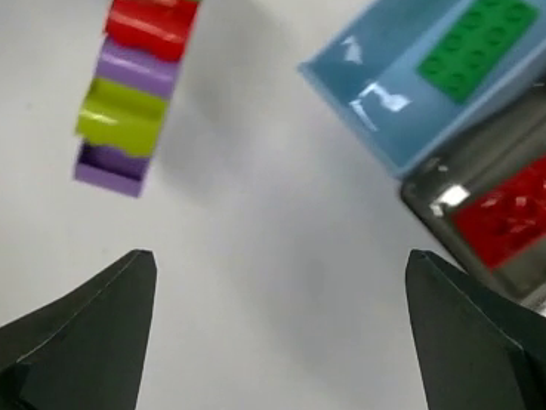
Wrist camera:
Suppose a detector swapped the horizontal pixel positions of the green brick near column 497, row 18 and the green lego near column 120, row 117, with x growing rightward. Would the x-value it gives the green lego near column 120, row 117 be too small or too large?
too large
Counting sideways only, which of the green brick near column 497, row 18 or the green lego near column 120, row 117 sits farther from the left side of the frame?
the green brick
